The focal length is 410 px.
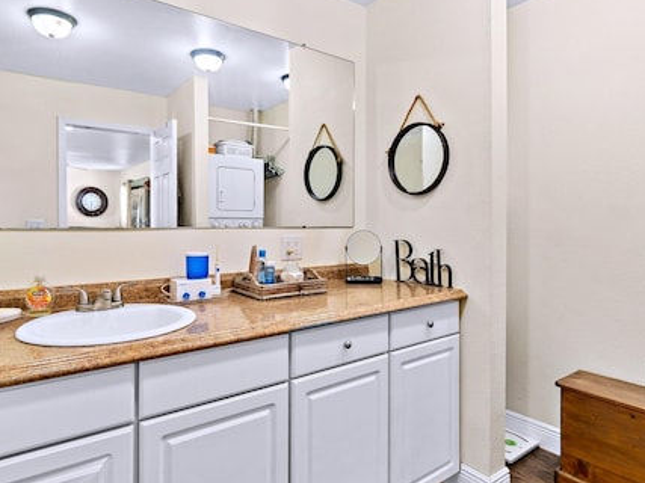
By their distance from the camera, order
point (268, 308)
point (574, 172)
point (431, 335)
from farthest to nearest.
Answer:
1. point (574, 172)
2. point (431, 335)
3. point (268, 308)

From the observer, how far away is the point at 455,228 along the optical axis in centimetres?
187

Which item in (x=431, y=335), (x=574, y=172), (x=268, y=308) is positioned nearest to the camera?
(x=268, y=308)

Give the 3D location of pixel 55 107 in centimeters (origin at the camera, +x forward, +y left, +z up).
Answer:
(141, 94, 47)

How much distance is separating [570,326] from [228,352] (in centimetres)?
182

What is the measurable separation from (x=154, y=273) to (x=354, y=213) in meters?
1.10

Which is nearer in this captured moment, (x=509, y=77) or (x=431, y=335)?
(x=431, y=335)

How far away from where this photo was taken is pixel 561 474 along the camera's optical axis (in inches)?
74.0

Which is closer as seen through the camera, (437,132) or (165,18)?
(165,18)

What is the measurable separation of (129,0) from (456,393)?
2.10m

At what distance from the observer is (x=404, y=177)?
2091mm

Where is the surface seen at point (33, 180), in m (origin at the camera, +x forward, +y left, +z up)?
(1.38, 0.99, 0.21)

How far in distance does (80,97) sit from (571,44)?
2.28 meters

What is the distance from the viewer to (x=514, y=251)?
2332 mm

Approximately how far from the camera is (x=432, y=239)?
197 centimetres

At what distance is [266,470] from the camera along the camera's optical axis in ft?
4.04

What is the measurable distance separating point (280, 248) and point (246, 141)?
0.53m

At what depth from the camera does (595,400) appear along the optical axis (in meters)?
1.79

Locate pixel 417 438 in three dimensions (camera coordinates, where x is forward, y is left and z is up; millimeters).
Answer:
(1655, -374, -775)

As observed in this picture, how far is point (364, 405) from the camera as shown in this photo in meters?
1.48

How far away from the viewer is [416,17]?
2.01 metres

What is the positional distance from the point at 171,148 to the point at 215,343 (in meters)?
0.90
